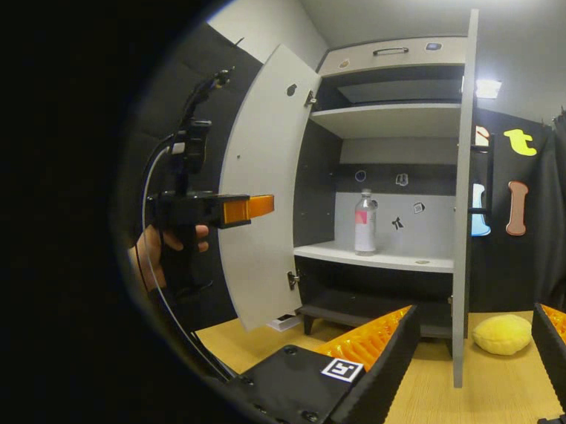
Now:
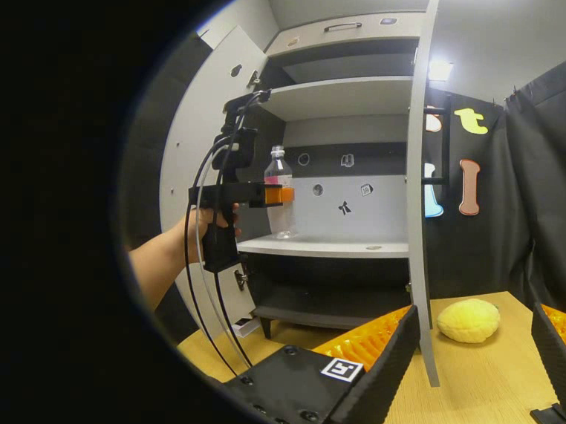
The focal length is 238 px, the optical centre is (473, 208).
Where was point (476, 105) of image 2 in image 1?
[525, 125]
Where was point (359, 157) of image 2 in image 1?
[413, 177]
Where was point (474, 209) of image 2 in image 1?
[520, 229]
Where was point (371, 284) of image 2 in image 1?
[417, 294]
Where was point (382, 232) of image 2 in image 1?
[432, 248]
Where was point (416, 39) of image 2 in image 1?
[461, 66]
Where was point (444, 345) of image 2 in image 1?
[476, 355]
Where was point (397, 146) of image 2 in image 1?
[448, 168]
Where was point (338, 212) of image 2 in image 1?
[391, 227]
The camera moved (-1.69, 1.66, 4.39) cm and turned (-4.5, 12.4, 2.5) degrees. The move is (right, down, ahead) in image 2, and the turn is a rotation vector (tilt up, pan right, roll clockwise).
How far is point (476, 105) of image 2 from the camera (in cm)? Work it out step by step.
Match in image 1: (525, 125)
Lens distortion: too large to triangulate
Estimated depth: about 143.7 cm
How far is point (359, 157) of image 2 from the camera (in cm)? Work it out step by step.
Match in image 1: (413, 177)
Lens distortion: too large to triangulate
Estimated depth: about 73.4 cm
